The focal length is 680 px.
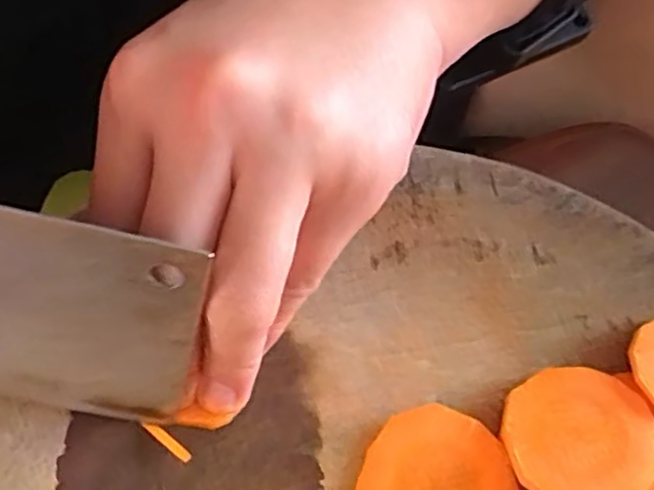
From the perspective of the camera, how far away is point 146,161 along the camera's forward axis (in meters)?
0.170

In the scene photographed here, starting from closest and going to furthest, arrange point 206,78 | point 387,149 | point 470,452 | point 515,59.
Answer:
1. point 206,78
2. point 387,149
3. point 470,452
4. point 515,59

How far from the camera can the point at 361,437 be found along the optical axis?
0.214m

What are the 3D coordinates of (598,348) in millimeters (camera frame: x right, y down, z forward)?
(89, 35, 232)

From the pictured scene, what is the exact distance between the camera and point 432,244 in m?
0.243

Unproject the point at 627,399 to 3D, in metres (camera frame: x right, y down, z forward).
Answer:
(0.092, 0.047, 0.213)

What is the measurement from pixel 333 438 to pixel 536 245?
0.098m

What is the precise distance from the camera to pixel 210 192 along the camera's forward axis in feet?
0.536

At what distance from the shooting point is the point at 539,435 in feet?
0.671

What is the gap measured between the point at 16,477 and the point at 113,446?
3.0cm

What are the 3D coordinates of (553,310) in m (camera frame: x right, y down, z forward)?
(0.076, 0.023, 0.236)

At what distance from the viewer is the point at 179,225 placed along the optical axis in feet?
0.547

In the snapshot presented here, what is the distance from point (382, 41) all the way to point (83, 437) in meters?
0.146

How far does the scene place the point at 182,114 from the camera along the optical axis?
0.159m

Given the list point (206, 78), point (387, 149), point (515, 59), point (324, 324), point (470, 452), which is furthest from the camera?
point (515, 59)

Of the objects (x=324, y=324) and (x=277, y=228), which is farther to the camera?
(x=324, y=324)

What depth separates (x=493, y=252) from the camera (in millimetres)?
242

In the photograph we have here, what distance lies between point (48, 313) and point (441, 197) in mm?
141

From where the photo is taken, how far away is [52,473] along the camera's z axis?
200mm

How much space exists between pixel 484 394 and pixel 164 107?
13.6 cm

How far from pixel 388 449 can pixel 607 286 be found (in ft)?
0.314

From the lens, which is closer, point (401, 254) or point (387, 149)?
point (387, 149)

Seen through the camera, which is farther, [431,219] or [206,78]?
[431,219]
